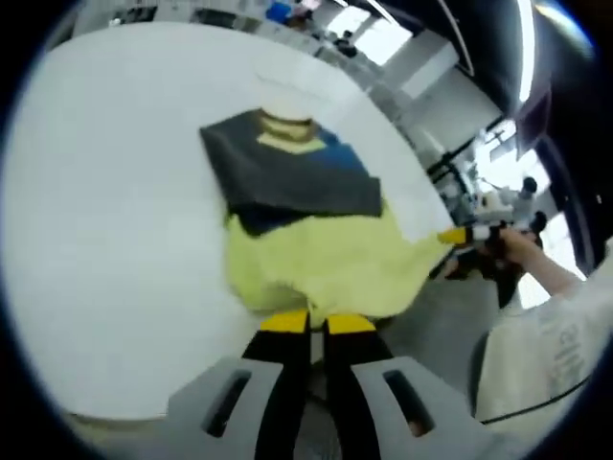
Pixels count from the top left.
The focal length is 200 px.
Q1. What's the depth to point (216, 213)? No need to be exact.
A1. 20cm.

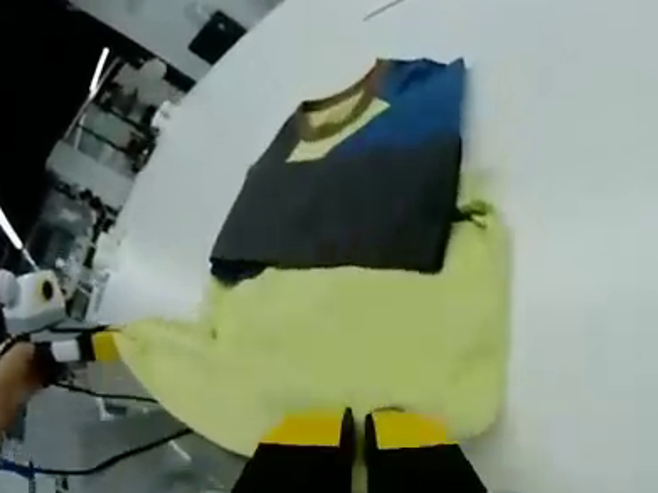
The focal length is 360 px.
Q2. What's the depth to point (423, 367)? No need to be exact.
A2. 19cm.

